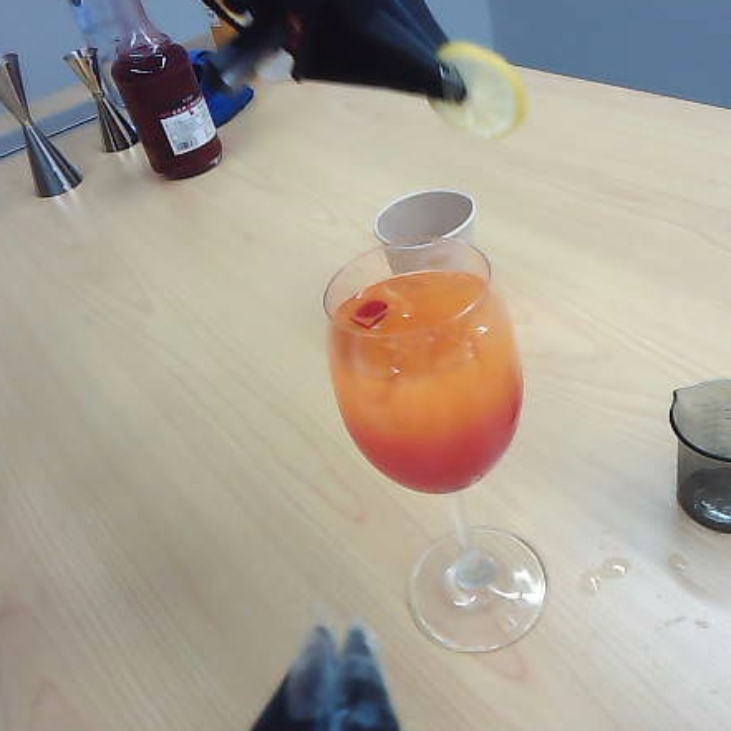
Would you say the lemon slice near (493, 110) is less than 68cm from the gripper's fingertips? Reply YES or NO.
YES

